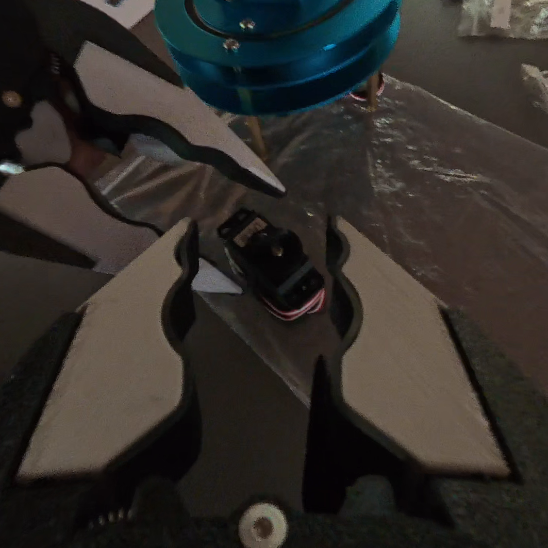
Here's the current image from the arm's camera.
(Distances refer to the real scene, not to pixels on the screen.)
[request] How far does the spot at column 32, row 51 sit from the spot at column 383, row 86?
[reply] 18.8 cm
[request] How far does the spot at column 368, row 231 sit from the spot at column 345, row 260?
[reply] 11.0 cm
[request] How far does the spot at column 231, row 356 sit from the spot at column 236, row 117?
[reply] 15.3 cm
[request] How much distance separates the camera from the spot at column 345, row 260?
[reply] 10.9 cm
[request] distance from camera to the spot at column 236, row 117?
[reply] 26.1 cm
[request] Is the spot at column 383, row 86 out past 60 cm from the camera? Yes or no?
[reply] no
